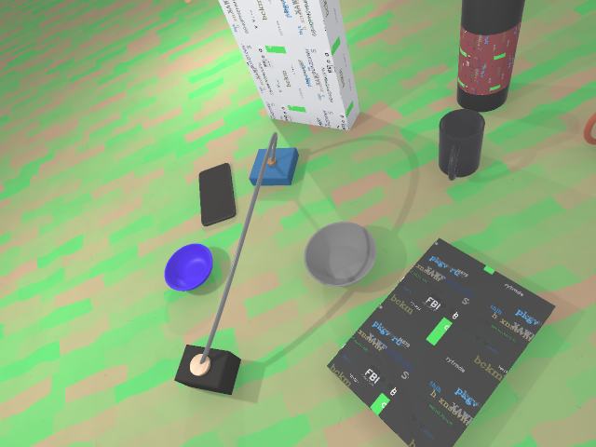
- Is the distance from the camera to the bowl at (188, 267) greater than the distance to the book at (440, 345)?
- yes
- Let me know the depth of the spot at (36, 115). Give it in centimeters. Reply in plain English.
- Roughly 119cm.
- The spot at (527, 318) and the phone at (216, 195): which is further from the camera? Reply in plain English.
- Looks like the phone at (216, 195).
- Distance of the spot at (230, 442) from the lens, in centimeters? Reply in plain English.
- Close to 54cm.
